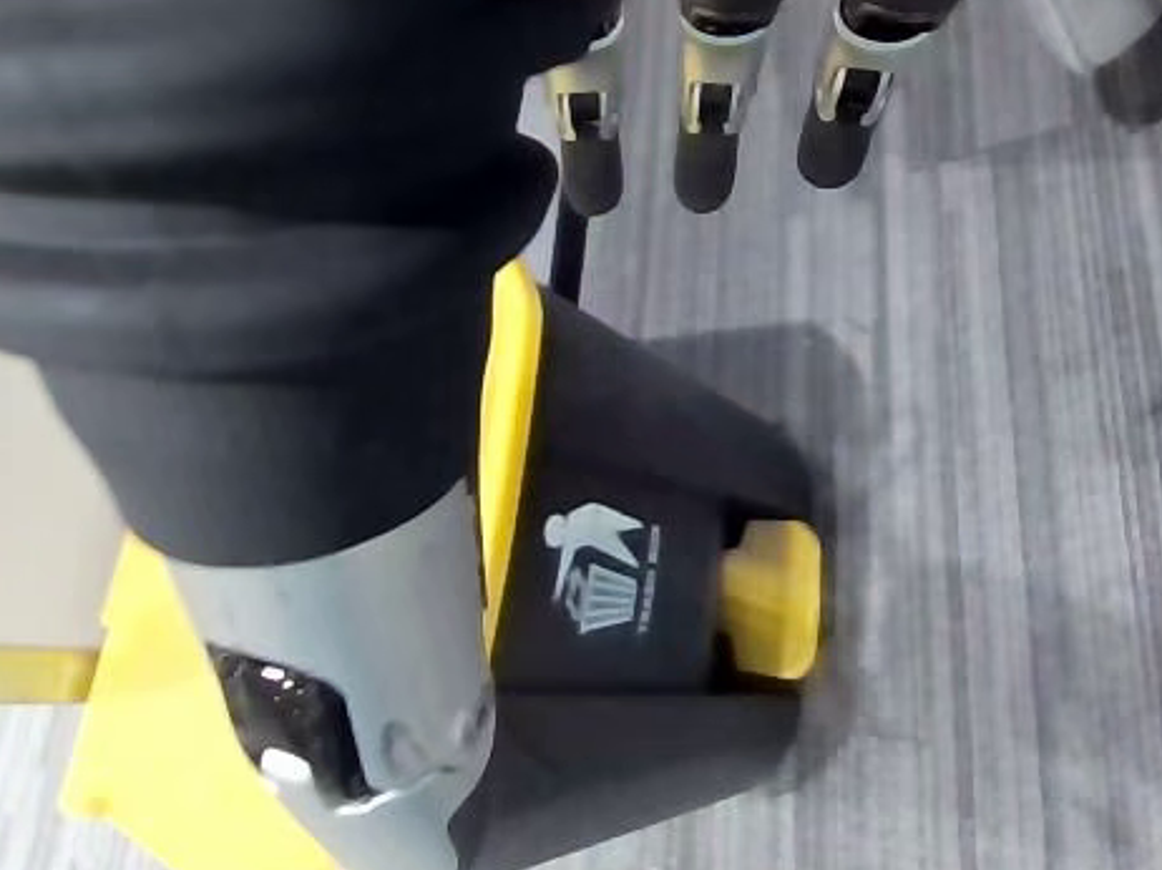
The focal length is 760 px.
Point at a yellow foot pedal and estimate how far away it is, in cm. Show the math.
Pixel: (773, 572)
Edges: (772, 521), (772, 677)
Apparent size = 677 − 521 = 156 px
True size ≈ 12.8 cm
Depth = focal length × true size / apparent size = 760 × 12.8 / 156 = 62.4 cm
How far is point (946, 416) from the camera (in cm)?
65.7
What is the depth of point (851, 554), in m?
0.666
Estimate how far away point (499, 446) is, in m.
0.380
